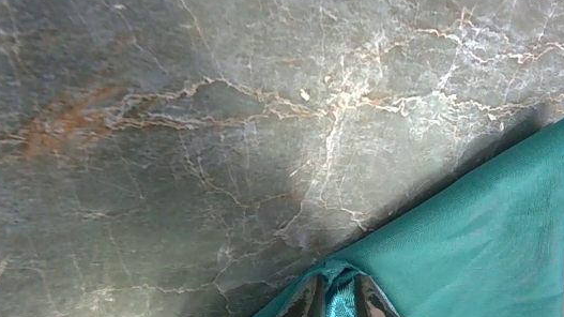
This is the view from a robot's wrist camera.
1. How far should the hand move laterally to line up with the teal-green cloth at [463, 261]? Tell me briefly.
About 2.1 inches right.
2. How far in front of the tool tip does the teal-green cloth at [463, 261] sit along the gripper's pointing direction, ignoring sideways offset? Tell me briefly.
Close to 1.2 inches.
